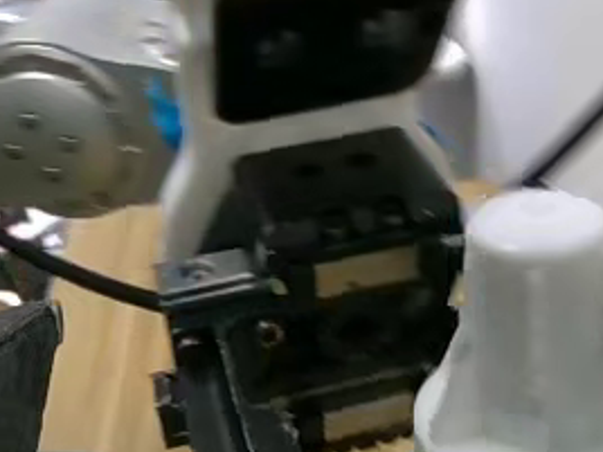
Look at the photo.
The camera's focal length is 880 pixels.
- I'd like to know which is nearer the camera: point 385,59 or the cap seen at 547,417.
- the cap seen at 547,417
- Range to point 262,243? Roughly is fine.
- 0.15 m
- Find out if point 208,203 is farther than 0.2 m from the camera
Reply YES or NO.
- NO
- Report the depth value at point 268,419. Roughly is fine.
- 0.14 m
- depth from camera for point 295,336
Roughly is fine.
- 0.16 m
- Is point 118,79 less than 0.1 m out from the lens? Reply YES or NO.
- NO
